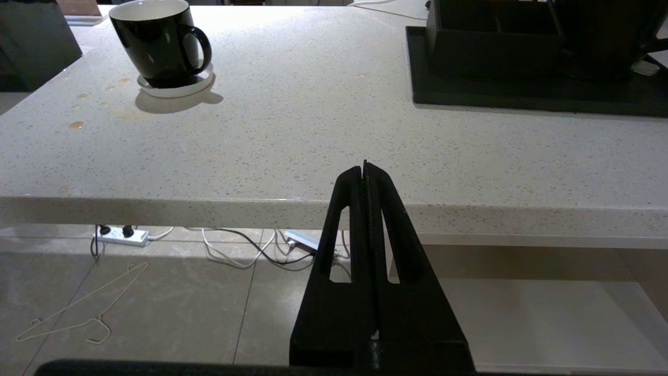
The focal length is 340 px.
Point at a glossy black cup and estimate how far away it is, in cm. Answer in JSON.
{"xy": [154, 26], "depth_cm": 37.3}
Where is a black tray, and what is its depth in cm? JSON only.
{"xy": [634, 95], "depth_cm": 38.2}
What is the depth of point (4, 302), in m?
1.177
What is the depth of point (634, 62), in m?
0.427
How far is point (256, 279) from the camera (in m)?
1.219
